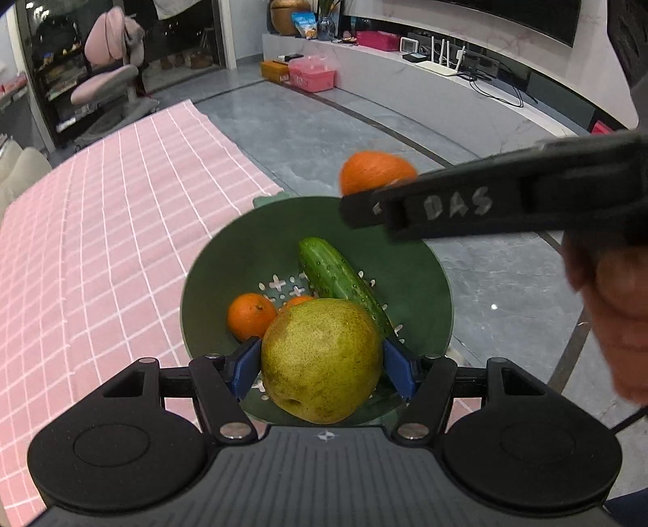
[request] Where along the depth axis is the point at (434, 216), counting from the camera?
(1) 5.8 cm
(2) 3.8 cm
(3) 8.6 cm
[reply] (3) 8.6 cm
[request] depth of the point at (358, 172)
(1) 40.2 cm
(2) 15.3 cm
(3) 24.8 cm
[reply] (2) 15.3 cm
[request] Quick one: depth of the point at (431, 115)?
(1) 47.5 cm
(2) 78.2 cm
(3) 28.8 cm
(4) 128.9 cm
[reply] (4) 128.9 cm
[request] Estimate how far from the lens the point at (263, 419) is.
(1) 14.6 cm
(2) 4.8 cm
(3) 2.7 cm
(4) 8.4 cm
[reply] (1) 14.6 cm
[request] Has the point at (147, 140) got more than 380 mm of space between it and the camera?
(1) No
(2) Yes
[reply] (2) Yes
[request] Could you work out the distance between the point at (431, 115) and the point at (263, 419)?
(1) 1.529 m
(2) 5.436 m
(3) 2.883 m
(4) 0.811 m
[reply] (1) 1.529 m
